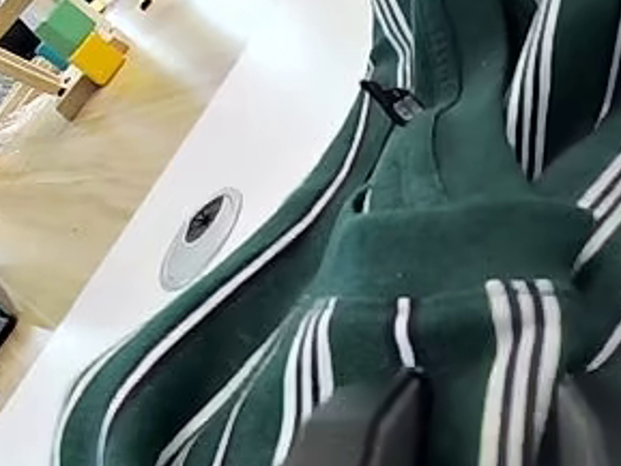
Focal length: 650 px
What is the depth value of the surface at 278,381?

Relative to the camera, the surface at 278,381 sits at a depth of 0.120 meters.

Which sits further from the lens, the surface at 402,138 or the surface at 439,348?

Between the surface at 402,138 and the surface at 439,348, the one that lies farther from the camera is the surface at 402,138.

In this picture, how far from the camera is the surface at 617,370?

From the lens, the surface at 617,370 is about 0.092 meters away.

Length of the straight line joining the surface at 617,370 and the surface at 308,316?

Straight-line distance, the surface at 617,370 to the surface at 308,316: 0.056 meters.

